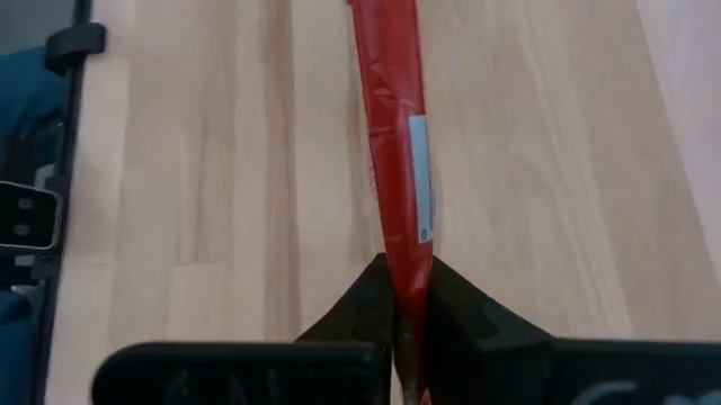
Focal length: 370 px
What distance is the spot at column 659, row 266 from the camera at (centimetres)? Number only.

19.4

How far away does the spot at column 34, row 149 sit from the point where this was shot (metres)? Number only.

0.272

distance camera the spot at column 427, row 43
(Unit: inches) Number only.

9.7

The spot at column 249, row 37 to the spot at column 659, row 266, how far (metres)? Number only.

0.304

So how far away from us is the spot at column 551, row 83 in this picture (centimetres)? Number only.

22.6

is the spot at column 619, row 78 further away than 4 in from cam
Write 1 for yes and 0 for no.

1

